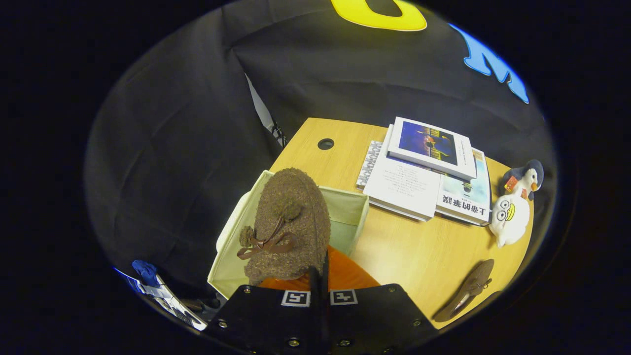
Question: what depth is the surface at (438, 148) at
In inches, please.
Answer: 12.2

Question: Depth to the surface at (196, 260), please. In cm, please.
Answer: 61.6

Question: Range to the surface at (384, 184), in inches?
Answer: 13.0

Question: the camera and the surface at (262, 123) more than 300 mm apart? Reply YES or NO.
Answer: YES

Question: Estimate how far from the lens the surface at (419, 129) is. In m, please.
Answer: 0.356

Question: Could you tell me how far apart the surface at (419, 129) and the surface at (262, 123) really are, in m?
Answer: 0.768

